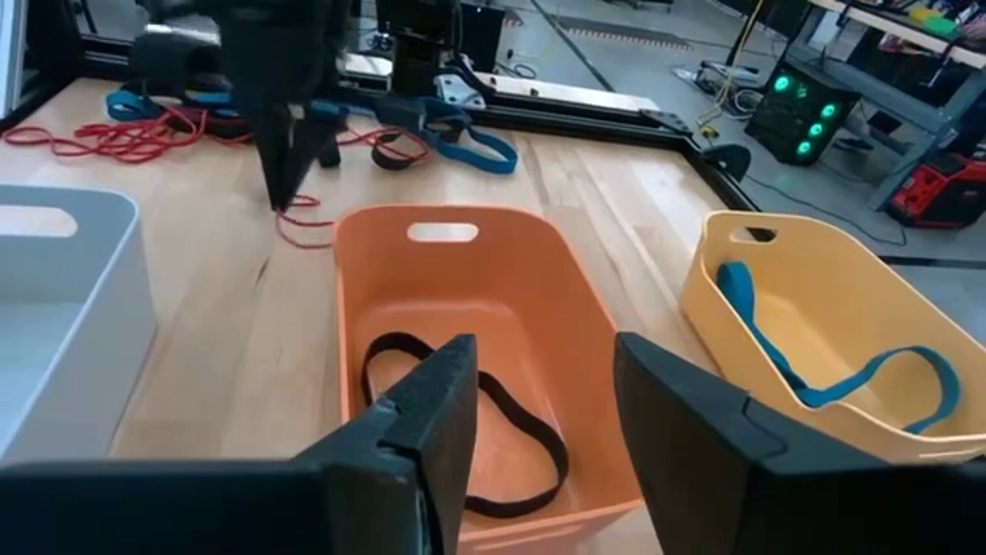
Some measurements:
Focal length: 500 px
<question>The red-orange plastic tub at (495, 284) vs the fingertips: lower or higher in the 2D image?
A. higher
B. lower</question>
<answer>A.</answer>
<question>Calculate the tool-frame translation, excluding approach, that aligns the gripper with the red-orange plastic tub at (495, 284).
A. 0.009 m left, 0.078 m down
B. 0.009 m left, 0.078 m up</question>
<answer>A.</answer>
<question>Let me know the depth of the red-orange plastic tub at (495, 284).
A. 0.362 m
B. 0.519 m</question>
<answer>A.</answer>
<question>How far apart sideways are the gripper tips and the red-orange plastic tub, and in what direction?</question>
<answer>0.009 m left.</answer>
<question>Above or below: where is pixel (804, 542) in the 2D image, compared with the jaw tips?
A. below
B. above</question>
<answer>A.</answer>
